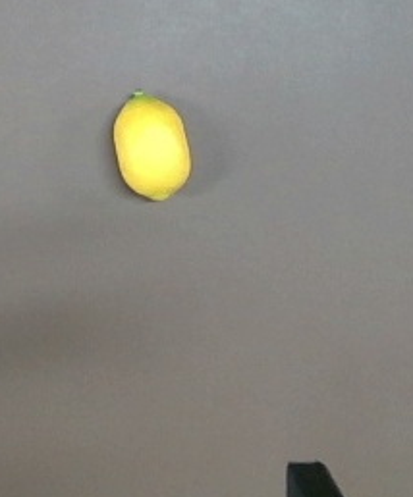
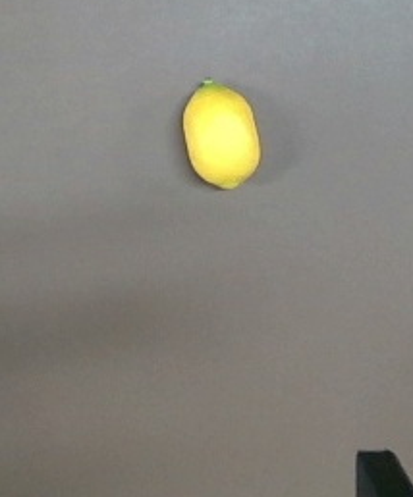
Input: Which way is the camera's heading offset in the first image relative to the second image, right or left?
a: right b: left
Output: a
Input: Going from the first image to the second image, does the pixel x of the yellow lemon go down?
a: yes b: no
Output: b
